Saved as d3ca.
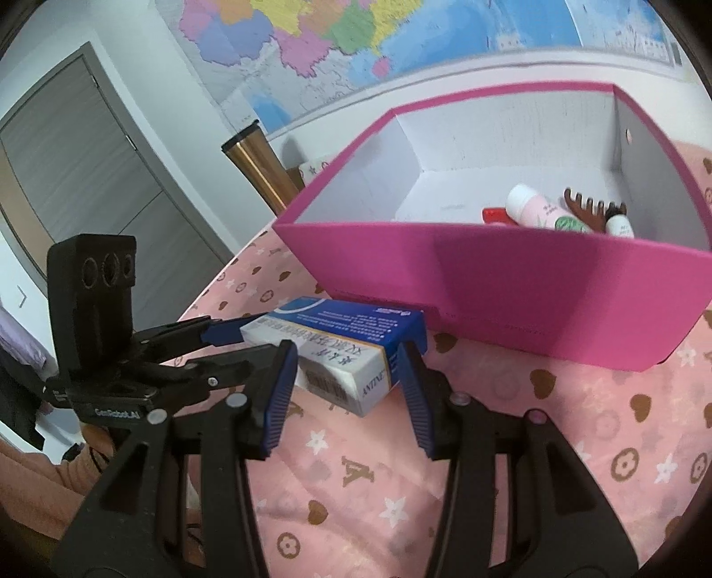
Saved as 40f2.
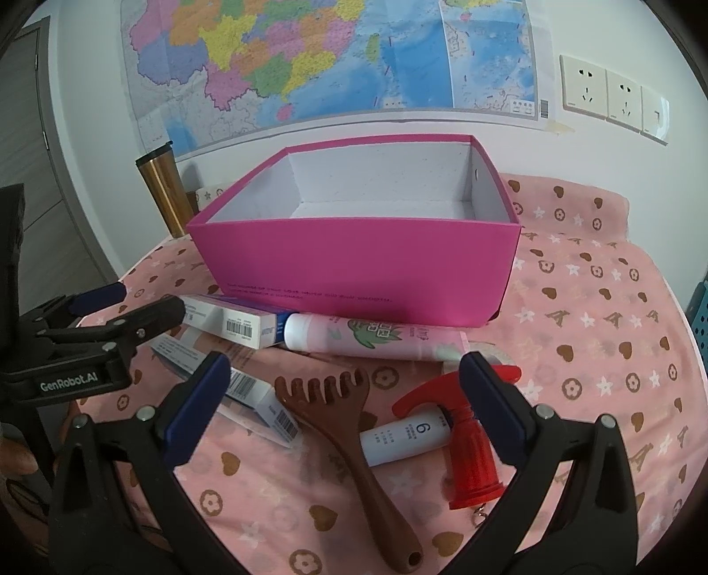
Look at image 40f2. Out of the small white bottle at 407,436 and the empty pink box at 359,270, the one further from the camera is the empty pink box.
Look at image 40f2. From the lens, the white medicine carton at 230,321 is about 8.0 in away.
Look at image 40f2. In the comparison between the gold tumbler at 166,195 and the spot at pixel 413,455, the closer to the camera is the spot at pixel 413,455.
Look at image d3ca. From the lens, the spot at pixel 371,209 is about 11.7 in away.
